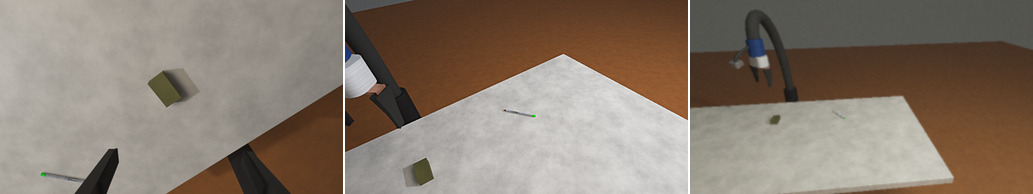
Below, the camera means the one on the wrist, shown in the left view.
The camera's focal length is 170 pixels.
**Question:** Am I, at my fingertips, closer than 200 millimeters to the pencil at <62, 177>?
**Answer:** no

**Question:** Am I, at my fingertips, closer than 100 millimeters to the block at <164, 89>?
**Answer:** no

